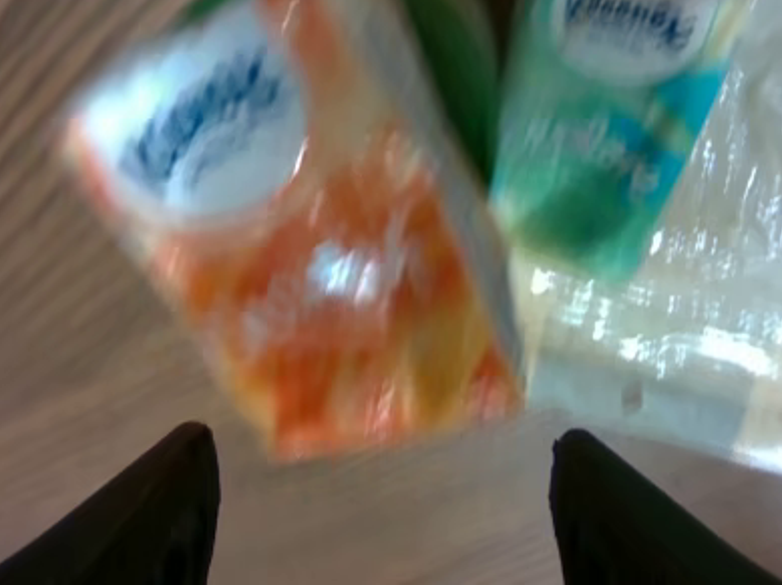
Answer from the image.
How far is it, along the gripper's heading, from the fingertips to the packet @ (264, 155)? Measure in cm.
1.7 cm
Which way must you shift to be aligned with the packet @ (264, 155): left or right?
left
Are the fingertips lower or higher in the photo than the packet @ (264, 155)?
lower
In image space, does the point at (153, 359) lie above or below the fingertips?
above
